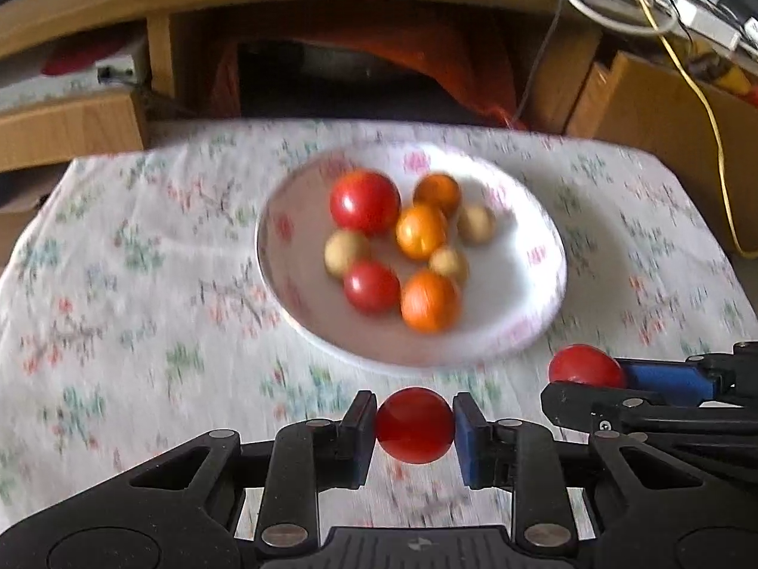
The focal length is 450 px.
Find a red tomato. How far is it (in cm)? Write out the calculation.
Location: (365, 200)
Edge pixels: (330, 192), (399, 211)
Apparent size = √((399 - 330)² + (211 - 192)²) = 72 px
Real size ≈ 4.3 cm
Depth = focal length · real size / apparent size = 450 · 4.3 / 72 = 26.9 cm
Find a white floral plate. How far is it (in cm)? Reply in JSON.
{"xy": [514, 289], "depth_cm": 27.2}
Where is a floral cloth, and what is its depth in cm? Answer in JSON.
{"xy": [129, 329], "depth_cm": 21.9}
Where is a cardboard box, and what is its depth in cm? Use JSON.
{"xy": [640, 105], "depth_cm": 37.8}
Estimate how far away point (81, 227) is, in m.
0.251
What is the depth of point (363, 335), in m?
0.235
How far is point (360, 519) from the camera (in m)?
0.192
